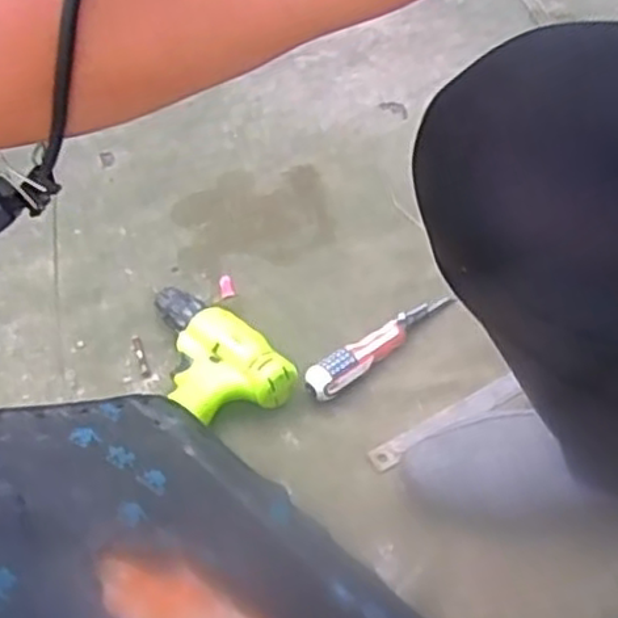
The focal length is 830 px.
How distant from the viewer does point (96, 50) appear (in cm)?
26.6

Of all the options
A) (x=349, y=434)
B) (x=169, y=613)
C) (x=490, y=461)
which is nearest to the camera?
(x=169, y=613)

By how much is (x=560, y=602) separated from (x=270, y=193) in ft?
1.740

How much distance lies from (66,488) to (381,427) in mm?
329

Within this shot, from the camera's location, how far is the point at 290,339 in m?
0.817

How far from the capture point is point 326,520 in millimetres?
682

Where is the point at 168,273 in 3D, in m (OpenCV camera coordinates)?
(-0.148, -0.037, 0.877)

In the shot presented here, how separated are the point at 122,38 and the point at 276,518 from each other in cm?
44.6

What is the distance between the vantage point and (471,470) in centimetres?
67.2

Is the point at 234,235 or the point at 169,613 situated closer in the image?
the point at 169,613

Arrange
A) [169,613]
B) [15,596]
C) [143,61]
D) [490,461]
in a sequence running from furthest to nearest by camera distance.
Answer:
[490,461] > [169,613] > [15,596] > [143,61]

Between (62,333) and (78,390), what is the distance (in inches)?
3.02

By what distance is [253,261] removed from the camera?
88.5 centimetres

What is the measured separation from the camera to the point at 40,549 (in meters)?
0.444

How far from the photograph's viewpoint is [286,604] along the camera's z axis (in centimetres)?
53.4

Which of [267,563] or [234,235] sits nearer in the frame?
[267,563]

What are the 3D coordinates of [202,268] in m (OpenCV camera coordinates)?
(-0.112, -0.043, 0.878)

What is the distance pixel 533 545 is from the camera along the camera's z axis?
674 mm

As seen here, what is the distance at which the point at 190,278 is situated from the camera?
2.854 feet

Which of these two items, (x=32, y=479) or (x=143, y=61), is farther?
(x=32, y=479)

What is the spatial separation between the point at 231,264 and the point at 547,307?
0.514 meters

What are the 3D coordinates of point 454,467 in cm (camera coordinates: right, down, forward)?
(11.8, 12.9, 67.3)

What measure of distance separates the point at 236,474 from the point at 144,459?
92mm
